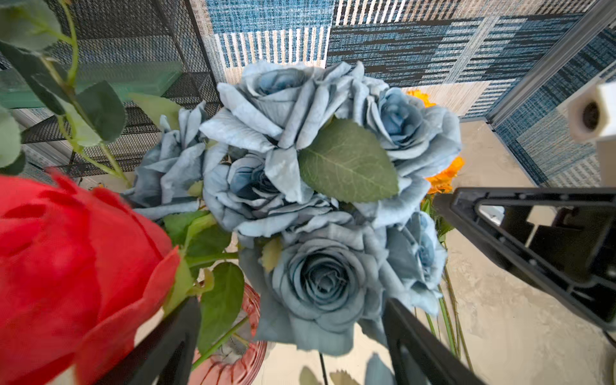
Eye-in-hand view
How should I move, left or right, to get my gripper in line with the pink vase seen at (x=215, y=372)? Left
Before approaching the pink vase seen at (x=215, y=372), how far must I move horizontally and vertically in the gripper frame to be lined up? Left: 80 mm / down: 156 mm
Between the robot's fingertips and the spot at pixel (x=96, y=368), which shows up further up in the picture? The robot's fingertips
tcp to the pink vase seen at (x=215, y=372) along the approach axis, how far 48 mm
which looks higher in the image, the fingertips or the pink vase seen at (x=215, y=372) The fingertips
